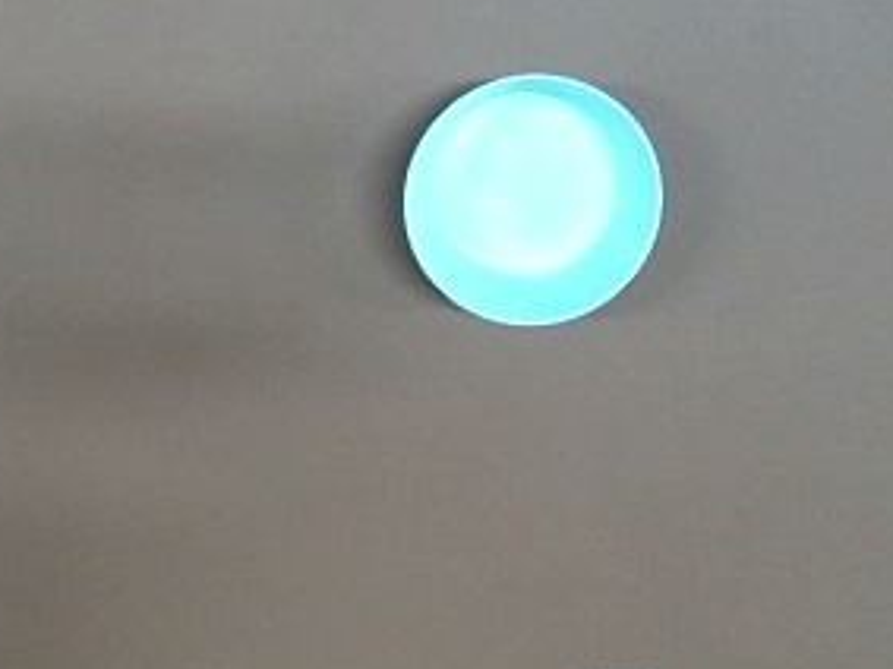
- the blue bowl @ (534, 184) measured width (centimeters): 12.1
